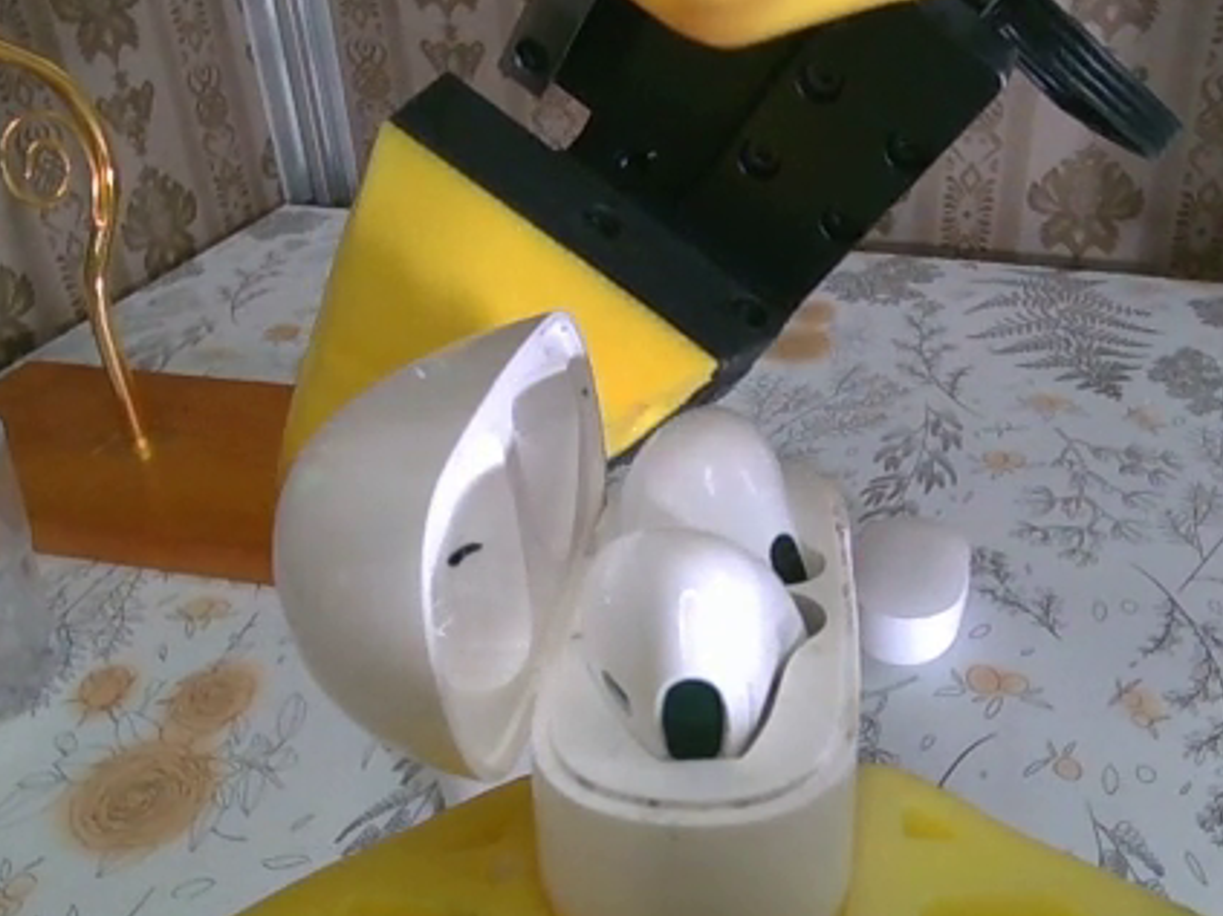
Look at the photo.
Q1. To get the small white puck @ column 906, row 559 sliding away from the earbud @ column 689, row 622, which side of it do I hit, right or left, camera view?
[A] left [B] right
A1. A

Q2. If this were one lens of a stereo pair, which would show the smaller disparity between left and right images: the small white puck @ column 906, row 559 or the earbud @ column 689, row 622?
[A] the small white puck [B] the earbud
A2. A

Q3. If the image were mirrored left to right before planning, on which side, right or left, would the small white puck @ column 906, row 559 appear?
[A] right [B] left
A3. B

